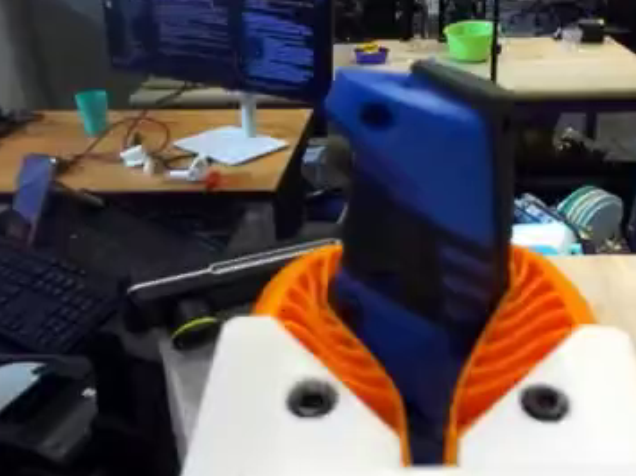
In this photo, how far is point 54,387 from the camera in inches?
14.58

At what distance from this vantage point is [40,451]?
1.099 ft

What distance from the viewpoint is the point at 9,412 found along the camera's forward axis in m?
0.356

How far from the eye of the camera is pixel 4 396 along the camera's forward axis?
1.194ft

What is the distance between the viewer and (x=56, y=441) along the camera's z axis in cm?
34.1

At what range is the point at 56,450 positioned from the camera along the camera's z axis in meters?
0.336

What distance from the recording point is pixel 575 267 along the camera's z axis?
2.805ft

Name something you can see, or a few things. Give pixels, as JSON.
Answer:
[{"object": "smartphone", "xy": [416, 249]}]

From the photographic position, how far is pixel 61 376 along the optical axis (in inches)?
14.72
